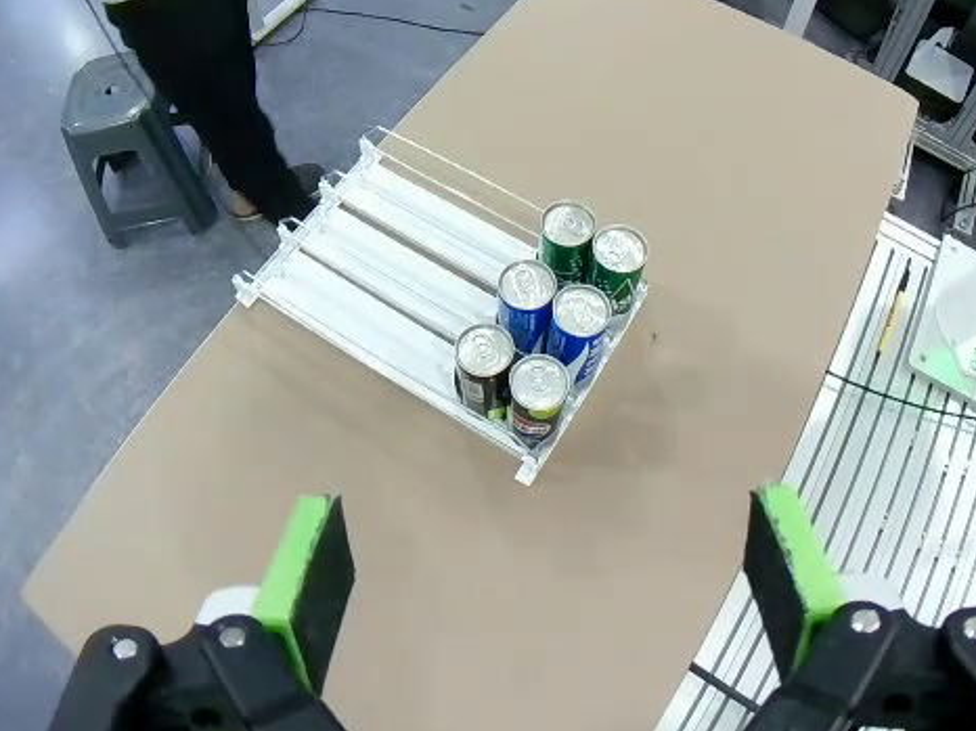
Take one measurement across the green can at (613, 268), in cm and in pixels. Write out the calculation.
Physical span ≈ 4.9 cm
Edges: (592, 263), (642, 276)
Span in pixels = √((642 - 592)² + (276 - 263)²) = 52 px
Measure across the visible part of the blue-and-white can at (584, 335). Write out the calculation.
Physical span ≈ 4.7 cm
Edges: (551, 330), (605, 339)
Span in pixels = √((605 - 551)² + (339 - 330)²) = 55 px
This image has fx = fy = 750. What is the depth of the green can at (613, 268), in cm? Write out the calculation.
Distance from the camera = focal length · physical span / span in pixels = 750 · 4.9 / 52 = 70.7 cm
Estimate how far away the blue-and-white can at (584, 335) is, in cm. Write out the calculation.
Distance from the camera = focal length · physical span / span in pixels = 750 · 4.7 / 55 = 64.1 cm
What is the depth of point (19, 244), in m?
1.785
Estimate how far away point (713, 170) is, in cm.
91.9
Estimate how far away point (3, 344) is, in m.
1.628
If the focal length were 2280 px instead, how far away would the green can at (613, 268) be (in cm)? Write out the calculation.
Distance from the camera = focal length · physical span / span in pixels = 2280 · 4.9 / 52 = 214.8 cm
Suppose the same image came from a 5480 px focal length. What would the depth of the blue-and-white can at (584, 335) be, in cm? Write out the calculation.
Distance from the camera = focal length · physical span / span in pixels = 5480 · 4.7 / 55 = 468.3 cm
